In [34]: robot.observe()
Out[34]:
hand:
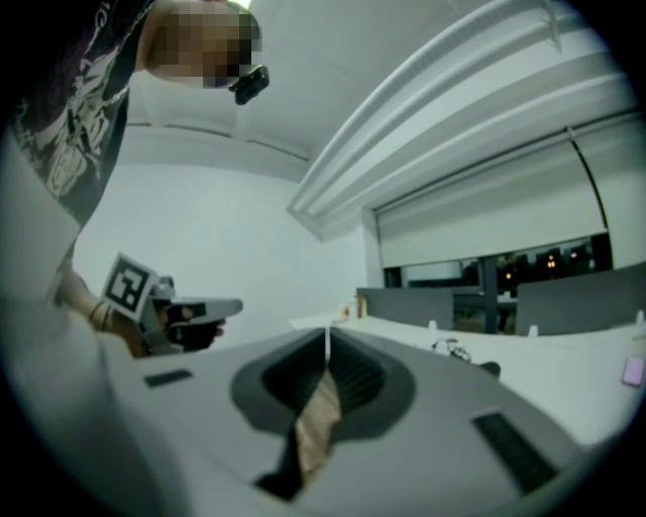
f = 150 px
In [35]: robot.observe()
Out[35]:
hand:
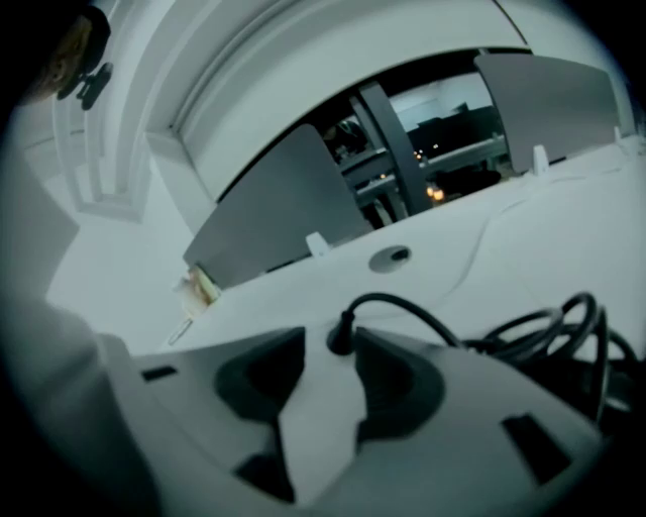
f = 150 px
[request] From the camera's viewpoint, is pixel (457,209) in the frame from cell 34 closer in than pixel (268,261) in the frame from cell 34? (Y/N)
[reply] Y
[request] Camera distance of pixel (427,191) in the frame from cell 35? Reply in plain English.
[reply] The depth of pixel (427,191) in the frame from cell 35 is 18.6 in.
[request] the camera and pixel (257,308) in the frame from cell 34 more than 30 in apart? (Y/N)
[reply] Y
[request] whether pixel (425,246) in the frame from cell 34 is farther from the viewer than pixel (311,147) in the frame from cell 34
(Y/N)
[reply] N
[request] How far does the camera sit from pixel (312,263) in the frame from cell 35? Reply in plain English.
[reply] The camera is separated from pixel (312,263) in the frame from cell 35 by 13.9 in.
